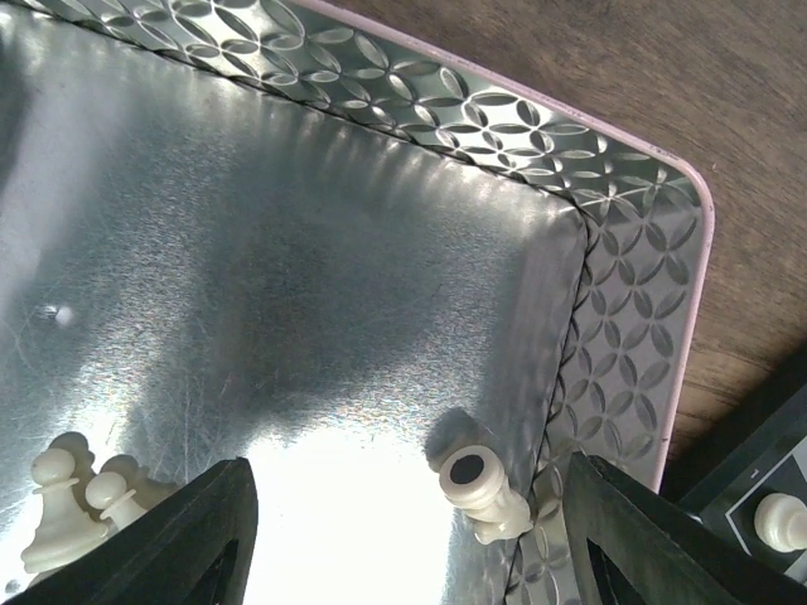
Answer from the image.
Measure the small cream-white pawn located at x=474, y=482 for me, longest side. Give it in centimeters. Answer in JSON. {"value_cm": 2.9}
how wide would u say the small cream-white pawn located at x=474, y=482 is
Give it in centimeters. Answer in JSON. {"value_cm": 1.5}
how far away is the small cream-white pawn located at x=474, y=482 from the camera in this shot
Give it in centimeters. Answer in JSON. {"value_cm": 13.1}
